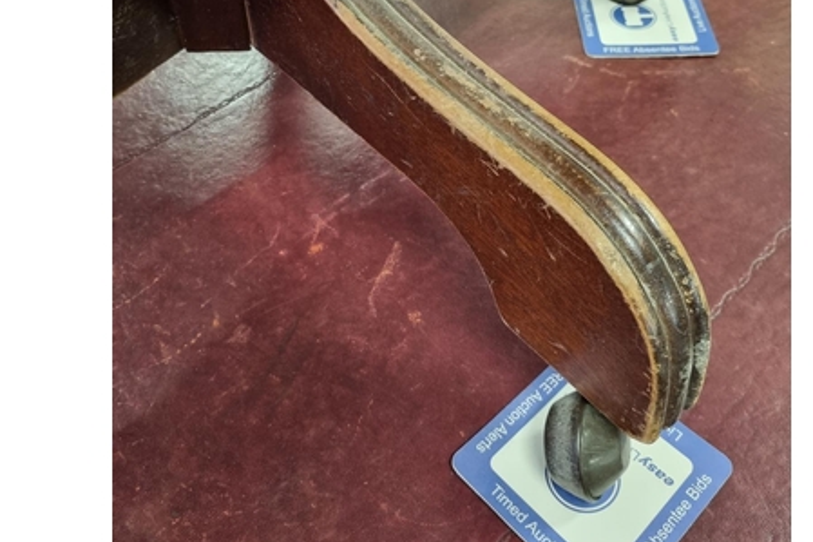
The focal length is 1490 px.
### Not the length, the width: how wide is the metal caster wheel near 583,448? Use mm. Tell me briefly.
Just about 38 millimetres.

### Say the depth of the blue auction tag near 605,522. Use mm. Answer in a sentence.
It's roughly 728 millimetres from the lens.

